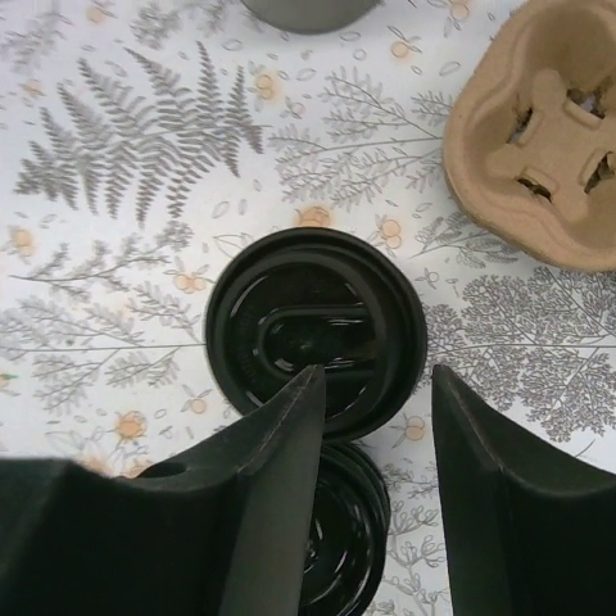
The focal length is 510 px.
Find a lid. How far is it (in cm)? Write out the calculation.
Pixel: (311, 295)
Opposite edges: (211, 296), (422, 364)
Size in the image = √((422 − 211)² + (364 − 296)²) = 222 px
Actual size ≈ 8.8 cm
Depth = focal length × actual size ÷ size in the image = 510 × 8.8 ÷ 222 = 20.2 cm
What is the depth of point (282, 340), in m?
0.193
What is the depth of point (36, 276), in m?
0.310
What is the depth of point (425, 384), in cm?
29.7
